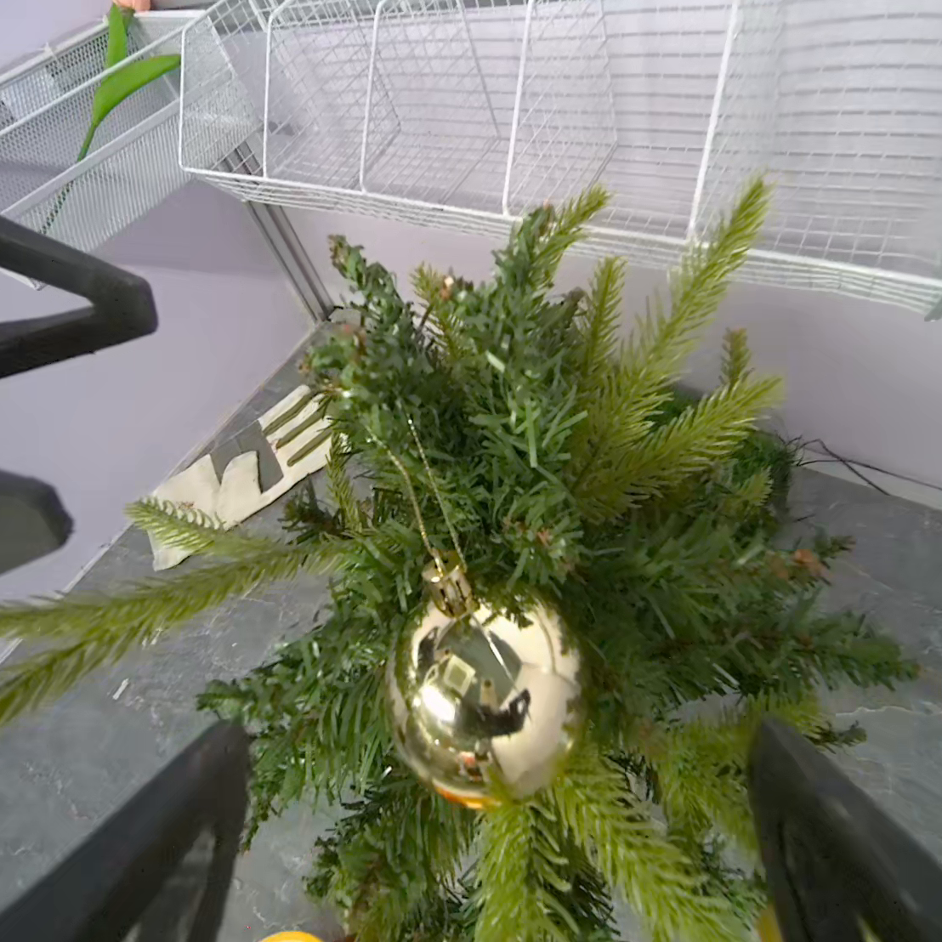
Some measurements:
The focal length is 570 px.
<question>how wide the gold ornament at pixel [485, 672] is?</question>
<answer>2.0 in</answer>
<question>Looking at this photo, what's the depth of the gold ornament at pixel [485, 672]?</question>
<answer>5.6 in</answer>
